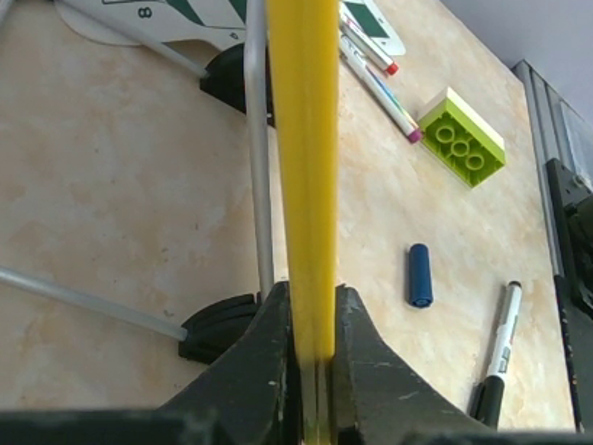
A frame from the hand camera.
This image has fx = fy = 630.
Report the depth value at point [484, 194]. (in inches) 19.1
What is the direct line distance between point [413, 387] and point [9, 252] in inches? 6.4
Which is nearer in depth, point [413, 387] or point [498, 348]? point [413, 387]
